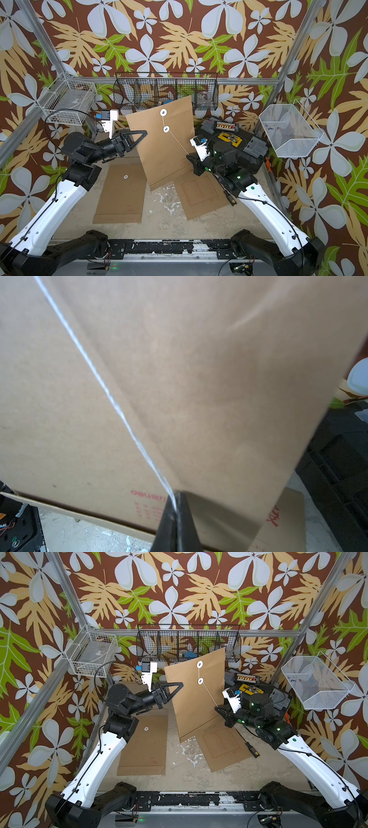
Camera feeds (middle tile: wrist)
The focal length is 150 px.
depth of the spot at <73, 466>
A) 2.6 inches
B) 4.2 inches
B

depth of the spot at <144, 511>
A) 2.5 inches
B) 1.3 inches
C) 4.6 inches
C

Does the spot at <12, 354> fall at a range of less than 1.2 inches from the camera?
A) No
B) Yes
A

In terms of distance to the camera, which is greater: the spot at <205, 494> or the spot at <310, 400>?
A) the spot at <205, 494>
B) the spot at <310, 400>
A

